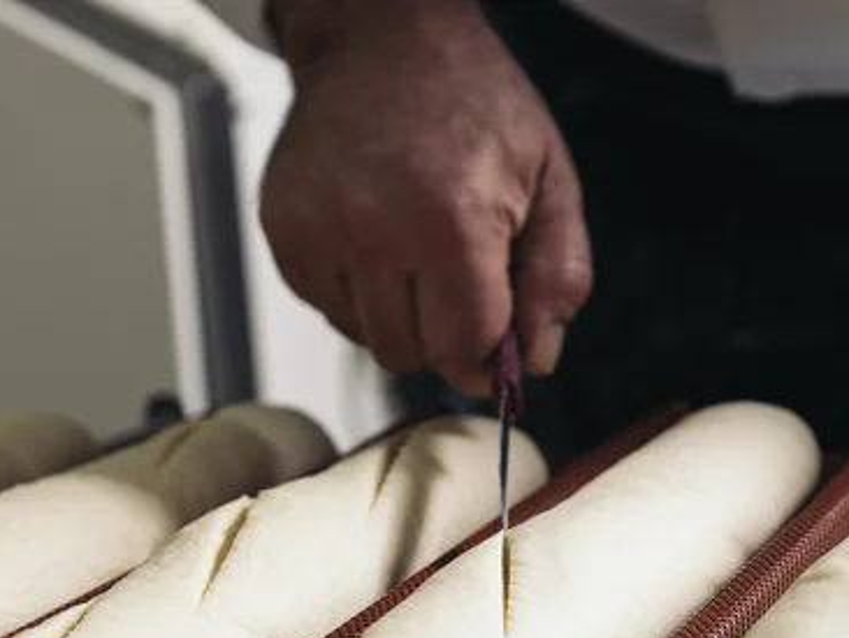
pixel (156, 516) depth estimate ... 74.5 cm
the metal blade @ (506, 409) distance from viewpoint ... 75.7 cm
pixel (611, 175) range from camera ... 93.7 cm
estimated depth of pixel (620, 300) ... 95.1 cm
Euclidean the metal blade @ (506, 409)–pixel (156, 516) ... 12.4 cm
